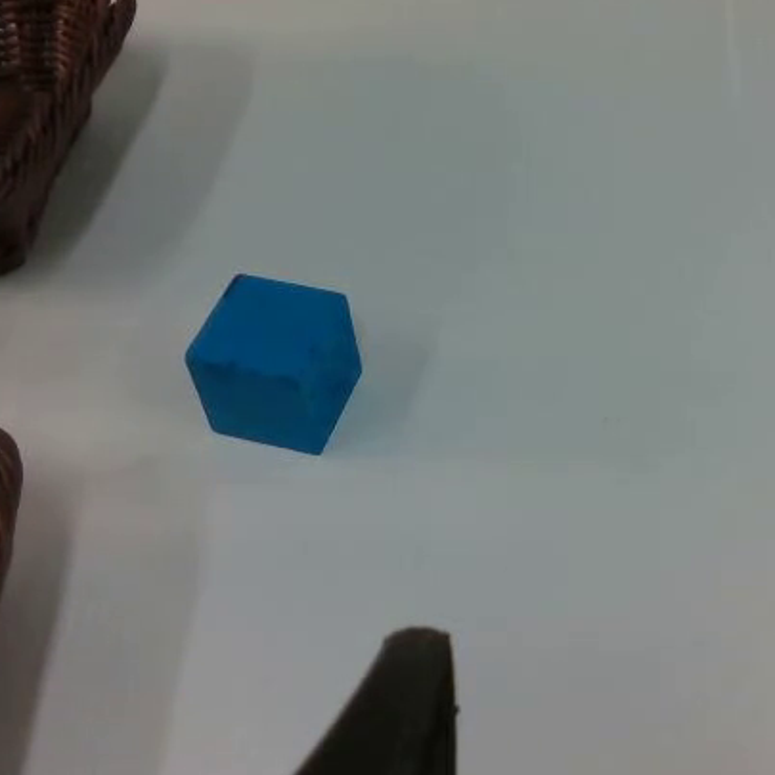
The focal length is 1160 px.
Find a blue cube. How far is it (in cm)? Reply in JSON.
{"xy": [274, 362], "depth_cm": 45.0}
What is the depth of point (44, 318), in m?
0.54
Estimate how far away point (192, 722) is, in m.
0.41
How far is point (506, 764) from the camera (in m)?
0.39
